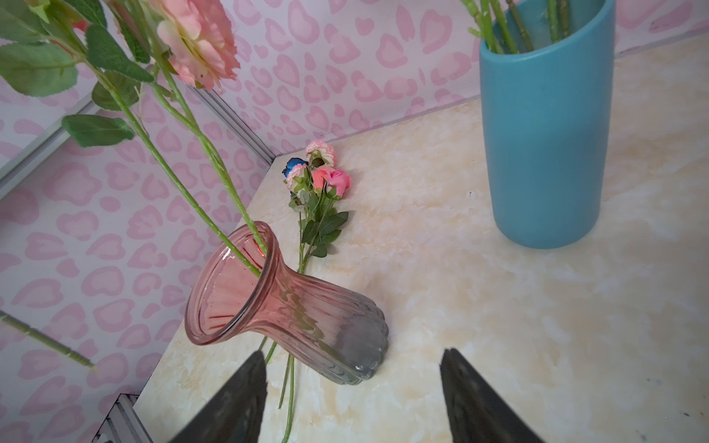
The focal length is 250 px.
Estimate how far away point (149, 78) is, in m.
0.14
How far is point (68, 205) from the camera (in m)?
0.54
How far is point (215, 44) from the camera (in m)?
0.16
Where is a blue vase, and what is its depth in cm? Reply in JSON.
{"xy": [545, 89], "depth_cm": 15.7}
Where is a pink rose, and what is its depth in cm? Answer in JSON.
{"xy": [195, 26], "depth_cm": 14.9}
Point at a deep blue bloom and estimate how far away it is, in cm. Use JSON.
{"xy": [294, 160], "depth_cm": 61.4}
